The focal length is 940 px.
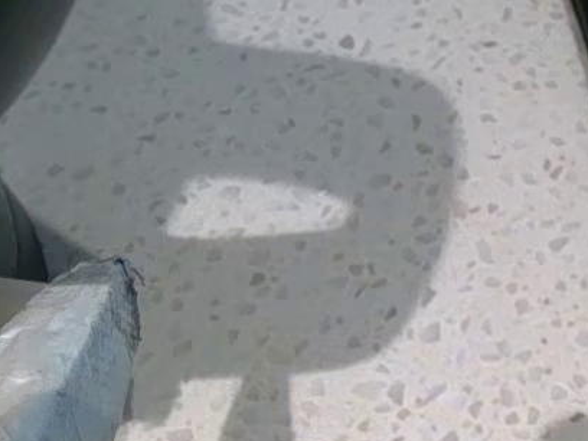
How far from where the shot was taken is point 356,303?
19.1cm

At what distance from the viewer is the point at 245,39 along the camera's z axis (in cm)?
23.9

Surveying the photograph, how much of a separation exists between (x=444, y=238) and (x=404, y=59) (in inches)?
2.06

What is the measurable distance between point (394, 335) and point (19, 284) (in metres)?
0.074

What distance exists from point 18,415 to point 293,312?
0.105 meters

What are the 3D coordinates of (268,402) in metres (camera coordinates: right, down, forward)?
(-0.005, 0.036, 0.181)

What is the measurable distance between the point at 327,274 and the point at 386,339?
2.0cm

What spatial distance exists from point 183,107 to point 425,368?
89 millimetres

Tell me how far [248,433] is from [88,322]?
0.079 meters

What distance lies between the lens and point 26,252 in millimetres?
196

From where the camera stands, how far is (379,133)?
0.216 meters

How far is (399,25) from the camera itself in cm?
23.5

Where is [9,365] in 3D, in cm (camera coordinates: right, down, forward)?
(-2.9, 1.5, 9.9)

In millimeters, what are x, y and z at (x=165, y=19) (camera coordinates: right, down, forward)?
(-31, -49, 247)

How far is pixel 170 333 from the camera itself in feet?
0.633

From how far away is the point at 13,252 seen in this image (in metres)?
0.186

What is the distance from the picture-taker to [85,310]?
0.108 m

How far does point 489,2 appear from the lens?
0.236 meters
